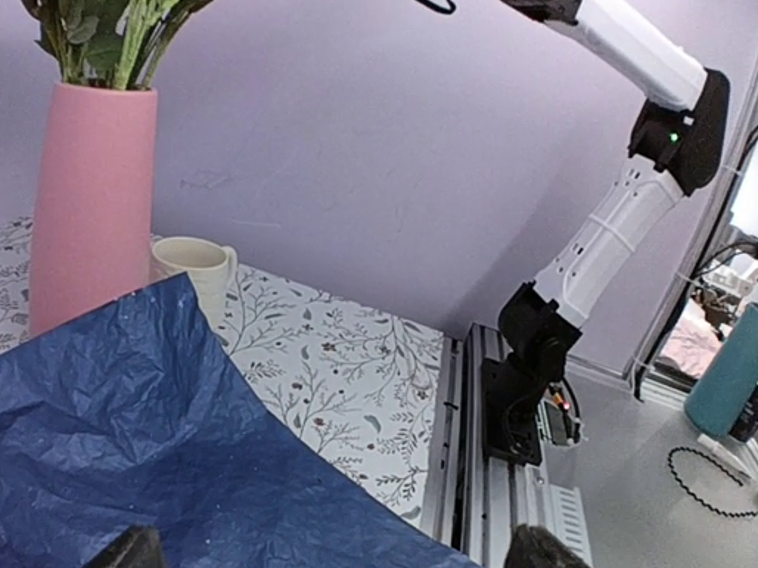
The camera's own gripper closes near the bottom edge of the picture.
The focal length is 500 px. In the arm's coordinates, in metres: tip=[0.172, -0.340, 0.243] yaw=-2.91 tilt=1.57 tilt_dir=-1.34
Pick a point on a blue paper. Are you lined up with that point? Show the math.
Blue paper: pixel (118, 422)
Spot straight below the gripper: below the image
Gap right in the image ≈ -0.134 m
Gap up in the image ≈ 0.239 m
Image right, in the arm's axes = (cos(yaw), sin(yaw)) = (cos(-2.91), sin(-2.91)) = (-0.973, -0.230)
Image up, in the arm's axes = (-sin(yaw), cos(yaw)) = (0.230, -0.973)
Move = gap right × image right + gap up × image up = -0.134 × (-0.973, -0.230) + 0.239 × (0.230, -0.973) = (0.185, -0.202) m
Goal = tip + move = (0.172, -0.340) + (0.185, -0.202) = (0.357, -0.542) m
Distance to move = √(0.185² + (-0.202)²) = 0.274 m
Lined up (within 0.02 m)? 0.274 ≥ 0.02, so no
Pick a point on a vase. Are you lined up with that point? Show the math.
Vase: pixel (95, 183)
Spot straight below the gripper: below the image
Gap right in the image ≈ -0.186 m
Gap up in the image ≈ 0.293 m
Image right, in the arm's axes = (cos(yaw), sin(yaw)) = (cos(-2.91), sin(-2.91)) = (-0.973, -0.230)
Image up, in the arm's axes = (-sin(yaw), cos(yaw)) = (0.230, -0.973)
Move = gap right × image right + gap up × image up = -0.186 × (-0.973, -0.230) + 0.293 × (0.230, -0.973) = (0.248, -0.242) m
Goal = tip + move = (0.172, -0.340) + (0.248, -0.242) = (0.420, -0.582) m
Distance to move = √(0.248² + (-0.242)²) = 0.347 m
Lined up (within 0.02 m)? 0.347 ≥ 0.02, so no
